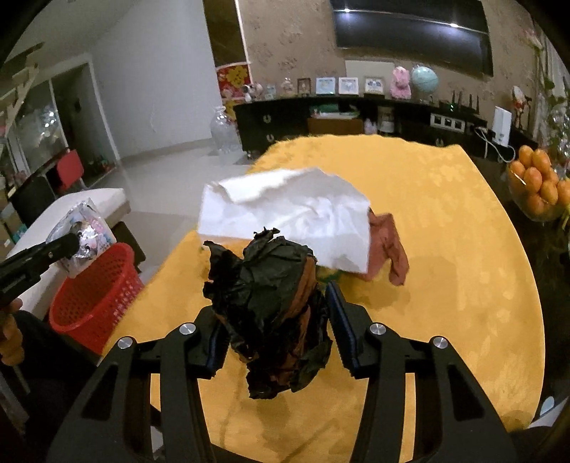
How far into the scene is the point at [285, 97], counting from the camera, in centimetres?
Looks like 121.3 centimetres.

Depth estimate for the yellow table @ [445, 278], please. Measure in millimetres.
Somewhere near 195 millimetres.

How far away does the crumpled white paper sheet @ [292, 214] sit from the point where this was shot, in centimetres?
Roughly 21.4 centimetres from the viewpoint.

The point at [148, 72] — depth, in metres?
Roughly 1.664 metres from the viewpoint.

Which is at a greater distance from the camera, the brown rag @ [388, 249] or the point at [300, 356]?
That's the brown rag @ [388, 249].

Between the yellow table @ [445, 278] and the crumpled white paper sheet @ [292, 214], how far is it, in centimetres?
approx 18.9 centimetres

